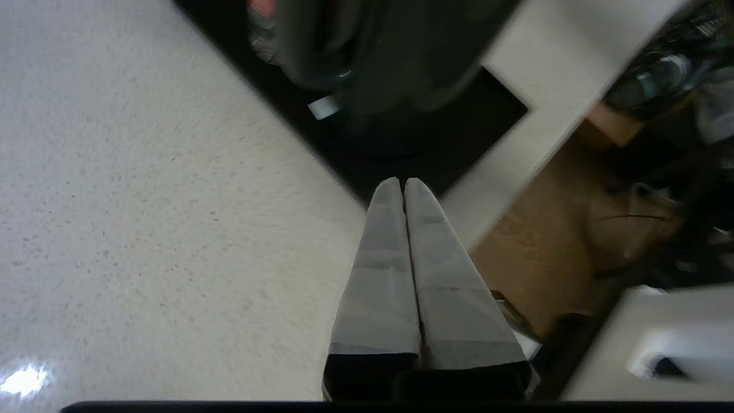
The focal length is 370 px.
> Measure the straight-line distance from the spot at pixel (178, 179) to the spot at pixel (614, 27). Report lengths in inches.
approx. 25.7 inches
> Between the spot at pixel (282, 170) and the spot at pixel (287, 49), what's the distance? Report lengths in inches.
approx. 5.9 inches
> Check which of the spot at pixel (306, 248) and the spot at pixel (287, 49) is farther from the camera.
the spot at pixel (306, 248)
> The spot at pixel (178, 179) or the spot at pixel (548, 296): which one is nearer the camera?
the spot at pixel (178, 179)
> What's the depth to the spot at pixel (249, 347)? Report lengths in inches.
approx. 12.4 inches
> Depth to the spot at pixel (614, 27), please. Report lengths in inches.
approx. 22.7 inches
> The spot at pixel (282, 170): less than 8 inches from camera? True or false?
false
